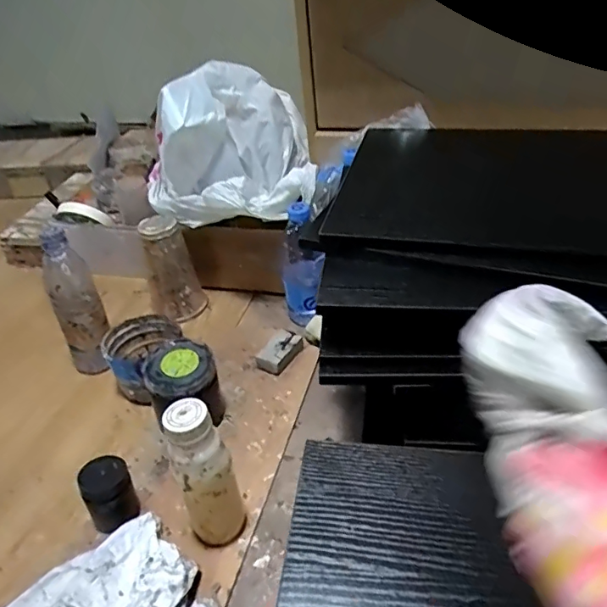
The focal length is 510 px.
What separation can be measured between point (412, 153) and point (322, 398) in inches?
14.43

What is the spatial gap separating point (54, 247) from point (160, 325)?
0.562 ft

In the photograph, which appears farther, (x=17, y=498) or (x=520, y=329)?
(x=17, y=498)

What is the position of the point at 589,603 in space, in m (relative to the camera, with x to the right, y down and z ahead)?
(0.156, 0.164, 0.279)

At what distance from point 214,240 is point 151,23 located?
2.789 ft

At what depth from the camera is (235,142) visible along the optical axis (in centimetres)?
74.1

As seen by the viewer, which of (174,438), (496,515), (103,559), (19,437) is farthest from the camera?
(19,437)

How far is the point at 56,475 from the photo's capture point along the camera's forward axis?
0.593 metres

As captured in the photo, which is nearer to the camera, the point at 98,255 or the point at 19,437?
the point at 19,437

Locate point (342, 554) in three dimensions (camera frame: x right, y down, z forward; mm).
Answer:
(25, 165, 336)

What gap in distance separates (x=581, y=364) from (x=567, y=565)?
0.144 metres

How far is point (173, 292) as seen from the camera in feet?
2.605

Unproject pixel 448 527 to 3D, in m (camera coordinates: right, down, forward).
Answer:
(0.098, 0.152, 0.345)

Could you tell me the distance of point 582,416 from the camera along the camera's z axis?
36.2 centimetres

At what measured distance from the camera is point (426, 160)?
730 mm

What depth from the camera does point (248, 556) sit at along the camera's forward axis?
0.508m

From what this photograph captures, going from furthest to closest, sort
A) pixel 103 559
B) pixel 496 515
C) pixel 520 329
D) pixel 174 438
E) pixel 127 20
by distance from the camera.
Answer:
pixel 127 20 → pixel 103 559 → pixel 174 438 → pixel 520 329 → pixel 496 515

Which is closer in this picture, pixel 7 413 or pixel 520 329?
pixel 520 329

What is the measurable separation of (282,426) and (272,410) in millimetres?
30

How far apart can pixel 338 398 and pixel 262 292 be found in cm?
27.9

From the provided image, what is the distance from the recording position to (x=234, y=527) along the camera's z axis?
0.510 metres

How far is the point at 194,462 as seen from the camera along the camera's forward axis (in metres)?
0.449

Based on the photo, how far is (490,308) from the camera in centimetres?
39.9
